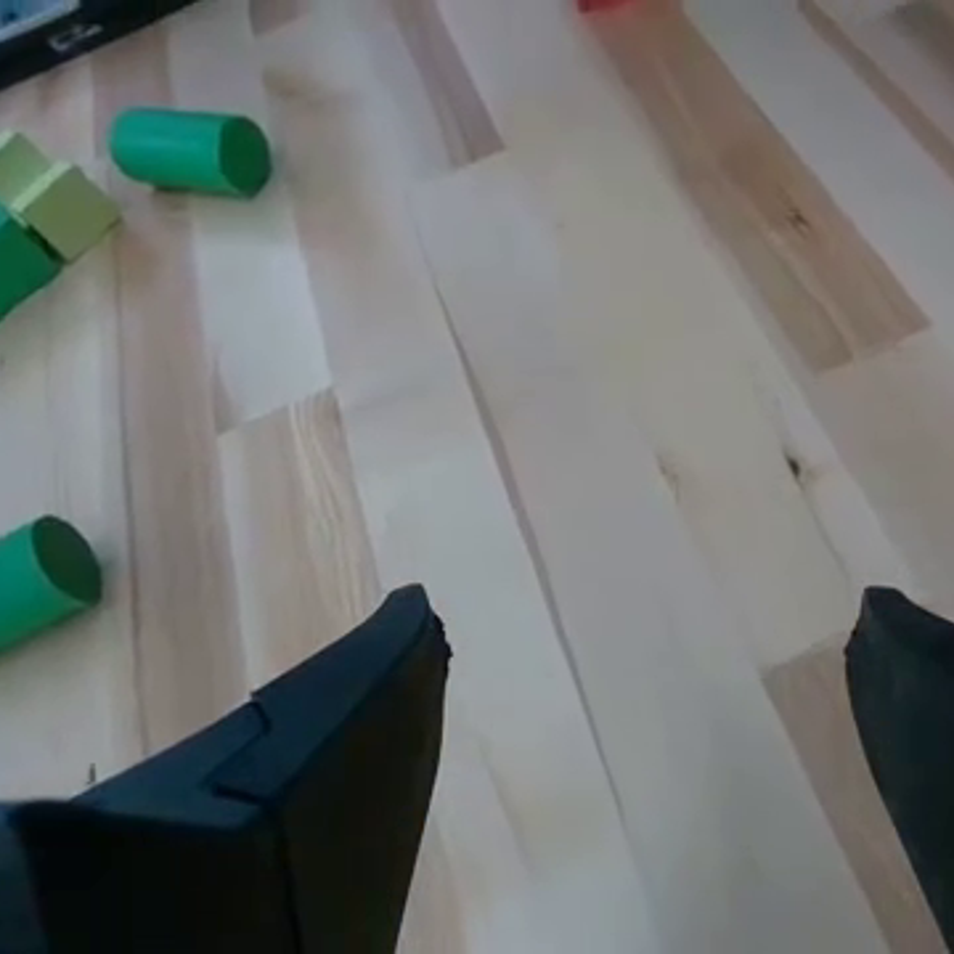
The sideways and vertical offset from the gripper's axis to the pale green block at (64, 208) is 21.6 centimetres left and 4.3 centimetres up.
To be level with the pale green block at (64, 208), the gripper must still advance 26.9 centimetres.
